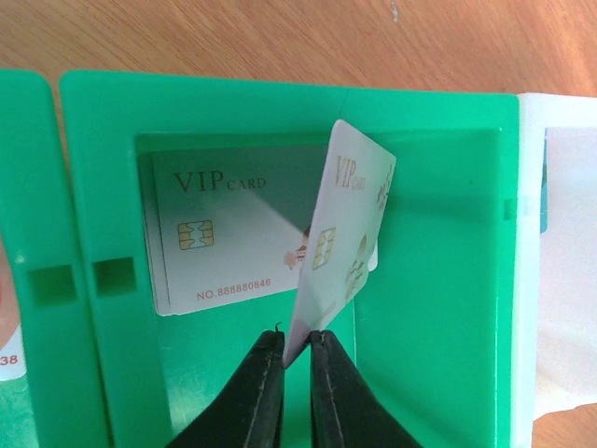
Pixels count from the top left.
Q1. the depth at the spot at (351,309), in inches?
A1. 7.2 in.

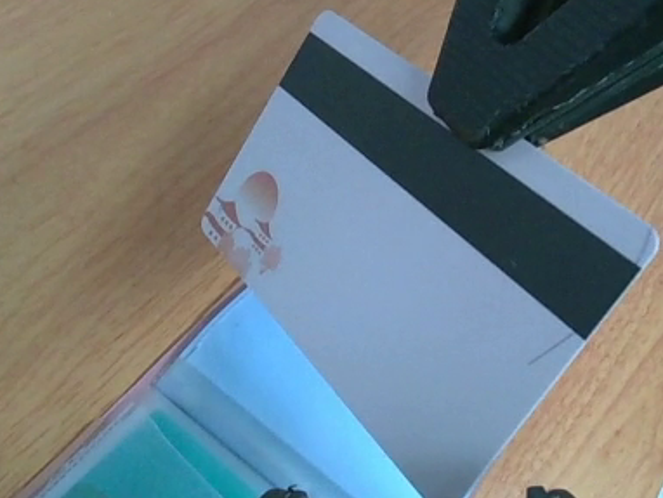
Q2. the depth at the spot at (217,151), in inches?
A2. 10.3 in.

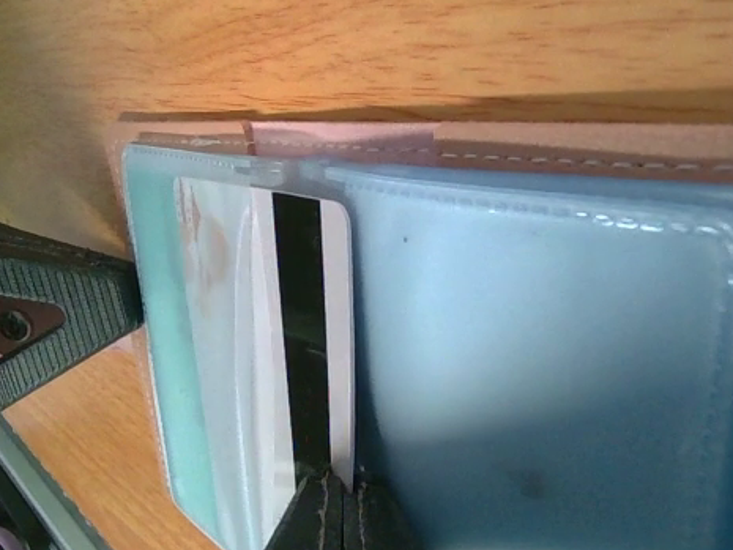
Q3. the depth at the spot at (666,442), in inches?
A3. 2.5 in.

